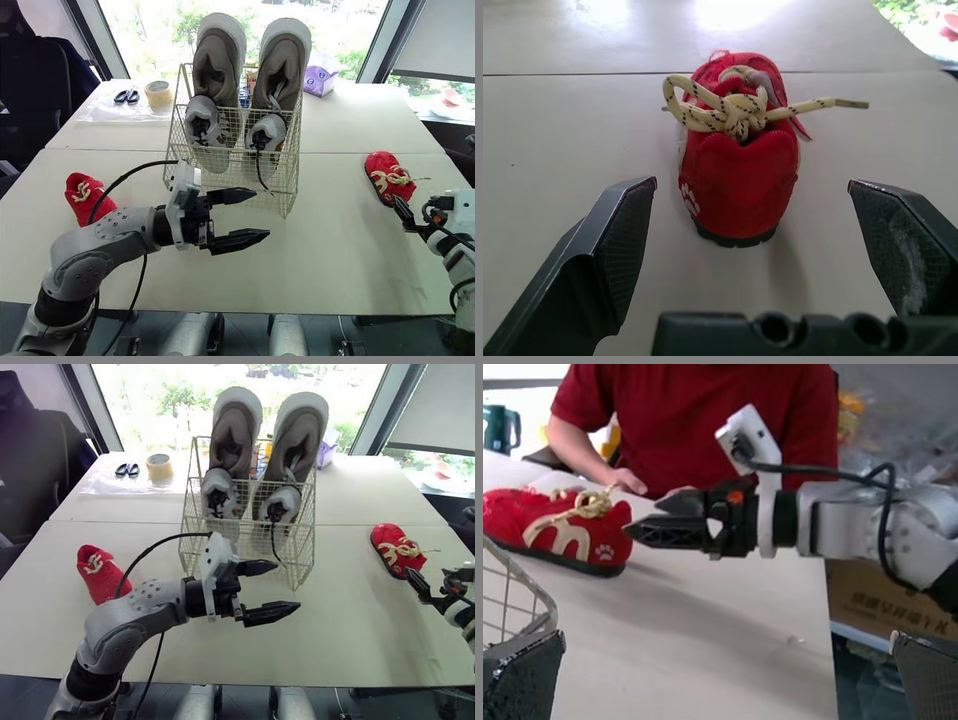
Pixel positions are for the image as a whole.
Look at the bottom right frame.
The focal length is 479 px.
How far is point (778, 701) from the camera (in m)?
0.356
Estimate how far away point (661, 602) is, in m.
0.439
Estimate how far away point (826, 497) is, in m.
0.377
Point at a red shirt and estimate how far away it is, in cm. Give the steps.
Location: (694, 385)
Edges: (552, 407), (837, 407)
Apparent span = 837 - 552 = 285 px
Physical span ~ 57.0 cm
Distance from the camera = focal length * physical span / apparent span = 479 * 57.0 / 285 = 95.8 cm
